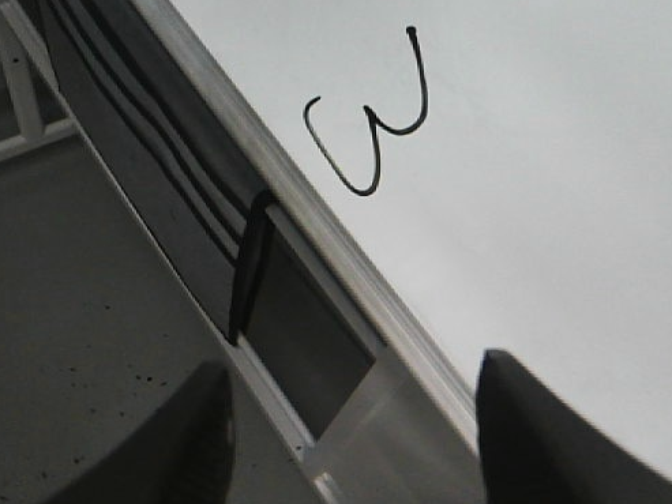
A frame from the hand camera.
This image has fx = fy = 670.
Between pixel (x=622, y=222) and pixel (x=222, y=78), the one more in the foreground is pixel (x=622, y=222).
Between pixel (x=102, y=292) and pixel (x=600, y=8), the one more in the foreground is pixel (x=600, y=8).
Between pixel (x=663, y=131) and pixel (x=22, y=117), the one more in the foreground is pixel (x=663, y=131).
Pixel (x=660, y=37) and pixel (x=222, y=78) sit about 23 centimeters from each other.
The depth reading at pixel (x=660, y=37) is 25 centimeters.
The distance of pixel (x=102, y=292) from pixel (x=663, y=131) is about 109 centimeters.
